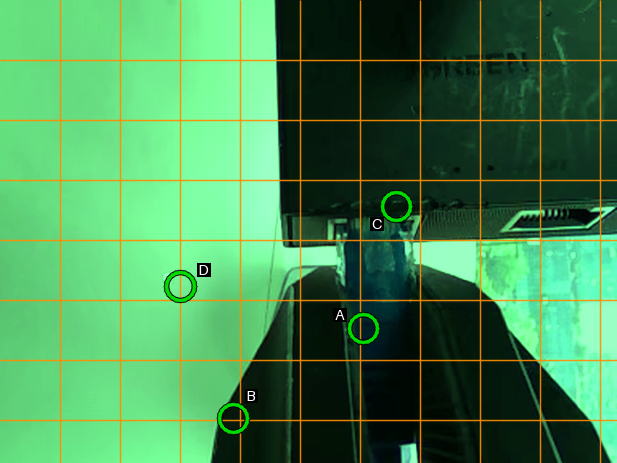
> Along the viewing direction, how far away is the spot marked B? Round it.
Approximately 3 inches.
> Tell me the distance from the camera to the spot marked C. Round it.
Roughly 3 inches.
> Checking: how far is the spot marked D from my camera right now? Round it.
It's roughly 10 inches from the lens.
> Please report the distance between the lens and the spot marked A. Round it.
Around 3 inches.
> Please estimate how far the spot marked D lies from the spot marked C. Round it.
My estimate is 7 inches.
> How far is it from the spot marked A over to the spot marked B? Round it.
1 inch or so.
